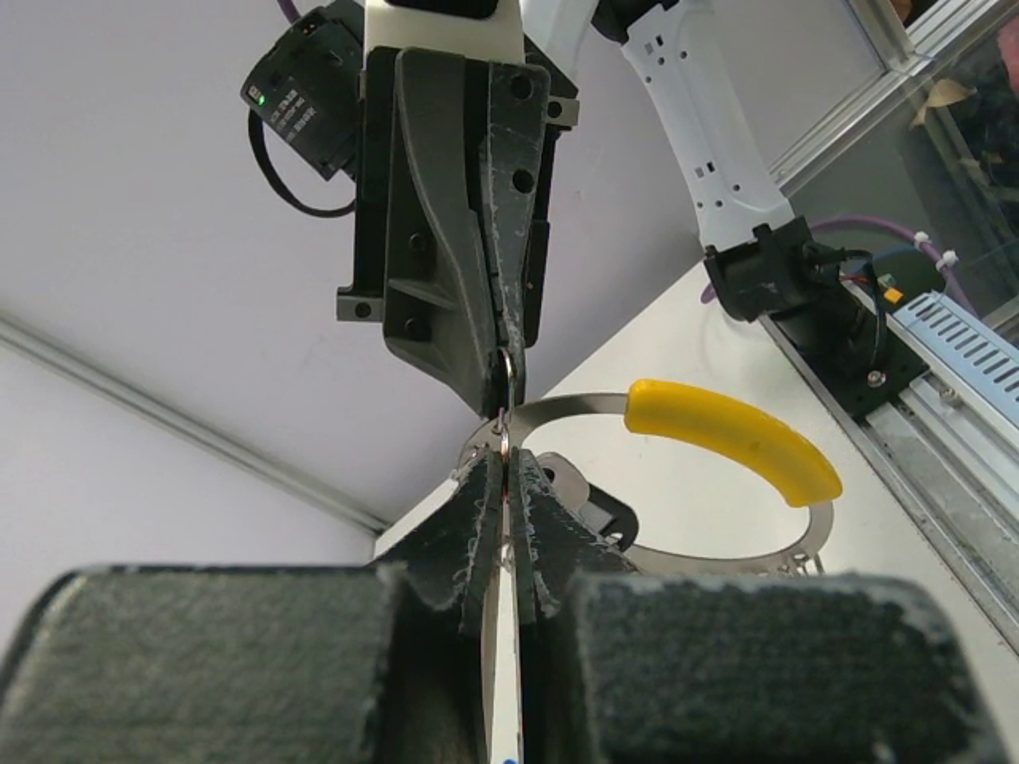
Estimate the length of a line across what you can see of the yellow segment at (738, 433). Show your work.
Physical size ≈ 1.5 cm
Opposite edges: (727, 458), (752, 406)
Size in the image = sqrt((752 - 727)^2 + (458 - 406)^2) = 58 px
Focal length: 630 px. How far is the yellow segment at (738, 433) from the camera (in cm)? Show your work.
Distance from the camera = focal length * physical size / size in the image = 630 * 1.5 / 58 = 16.3 cm
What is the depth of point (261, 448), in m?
1.003
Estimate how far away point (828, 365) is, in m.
0.557
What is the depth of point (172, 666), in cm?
3.1
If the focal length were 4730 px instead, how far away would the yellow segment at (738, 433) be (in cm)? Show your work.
Distance from the camera = focal length * physical size / size in the image = 4730 * 1.5 / 58 = 122.3 cm
